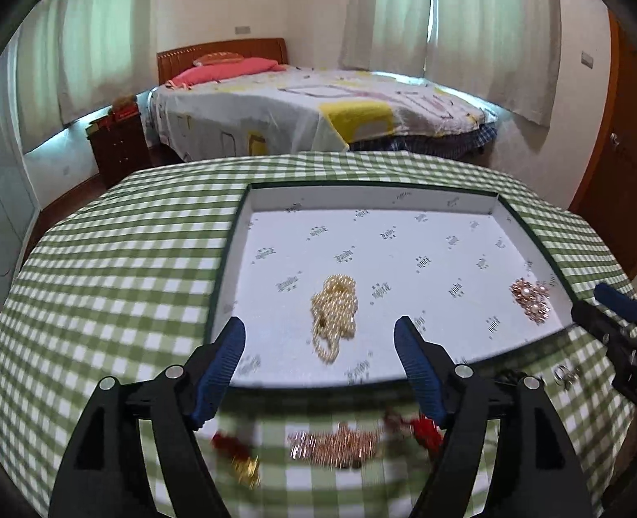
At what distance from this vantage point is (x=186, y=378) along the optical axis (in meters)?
0.07

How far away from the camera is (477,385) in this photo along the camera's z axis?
6.0 centimetres

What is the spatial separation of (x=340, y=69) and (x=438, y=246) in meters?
2.20

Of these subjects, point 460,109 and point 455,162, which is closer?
point 455,162

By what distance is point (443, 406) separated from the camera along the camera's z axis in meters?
0.06

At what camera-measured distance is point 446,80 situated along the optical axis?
1.19 meters

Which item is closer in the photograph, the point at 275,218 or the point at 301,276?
the point at 301,276

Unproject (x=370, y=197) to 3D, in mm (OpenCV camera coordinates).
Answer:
(59, -71, 282)

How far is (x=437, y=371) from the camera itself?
72 millimetres

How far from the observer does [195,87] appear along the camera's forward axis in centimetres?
121.8

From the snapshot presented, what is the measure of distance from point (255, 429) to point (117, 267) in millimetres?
224

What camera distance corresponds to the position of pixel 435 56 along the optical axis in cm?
114.4

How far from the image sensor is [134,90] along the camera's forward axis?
129.6cm

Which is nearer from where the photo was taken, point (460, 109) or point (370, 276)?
point (370, 276)

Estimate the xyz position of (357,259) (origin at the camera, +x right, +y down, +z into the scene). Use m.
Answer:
(0.036, 0.001, 0.232)

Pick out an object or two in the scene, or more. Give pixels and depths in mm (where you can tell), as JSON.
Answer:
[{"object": "wooden door", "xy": [620, 176]}, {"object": "dark nightstand", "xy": [119, 148], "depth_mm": 1329}, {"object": "rose-gold chain", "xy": [337, 444]}, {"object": "bed", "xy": [320, 111], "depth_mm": 426}, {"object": "shallow white-lined tray", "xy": [402, 197], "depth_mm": 284}]

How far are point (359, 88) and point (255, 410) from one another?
37.36 inches

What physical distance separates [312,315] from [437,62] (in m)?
1.84
